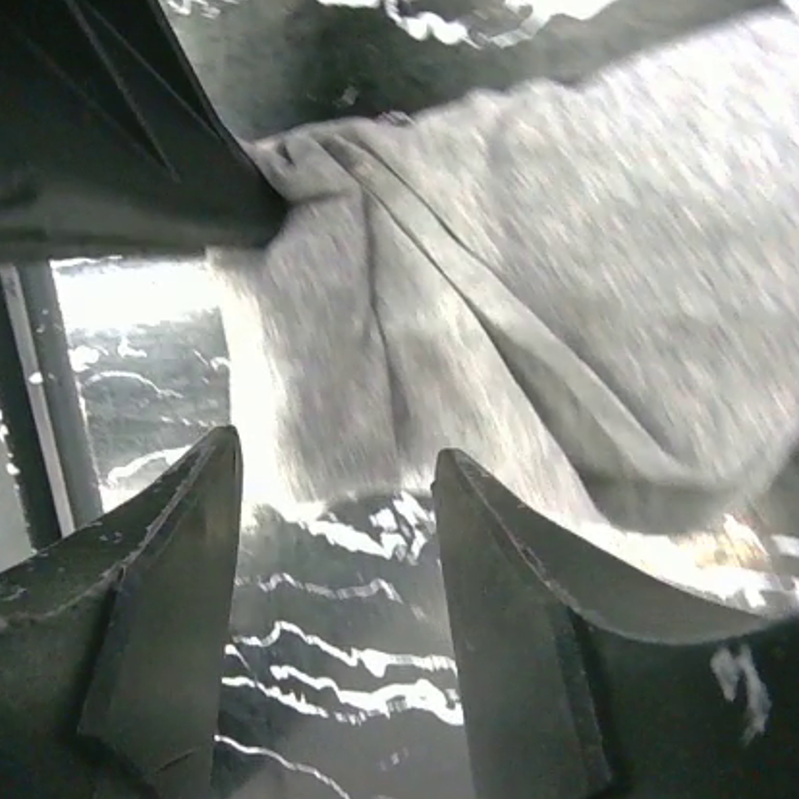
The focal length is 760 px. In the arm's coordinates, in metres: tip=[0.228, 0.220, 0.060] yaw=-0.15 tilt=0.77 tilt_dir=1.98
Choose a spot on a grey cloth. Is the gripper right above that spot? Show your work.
Grey cloth: at (608, 286)
Going straight down, the gripper lands at: (406, 412)
Error right in the picture ~ 0.045 m
Error up in the picture ~ 0.033 m
Picture right, in the arm's axes = (cos(yaw), sin(yaw)) = (cos(-0.15), sin(-0.15)) = (0.989, -0.149)
Picture up, in the arm's axes = (-sin(yaw), cos(yaw)) = (0.149, 0.989)
Move = error right * picture right + error up * picture up = 0.045 * (0.989, -0.149) + 0.033 * (0.149, 0.989) = (0.049, 0.026) m
Goal = tip + move = (0.228, 0.220) + (0.049, 0.026) = (0.277, 0.246) m
Length of the move = sqrt(0.049**2 + 0.026**2) = 0.055 m
Lined up (within 0.02 m)? 0.055 >= 0.02, so no
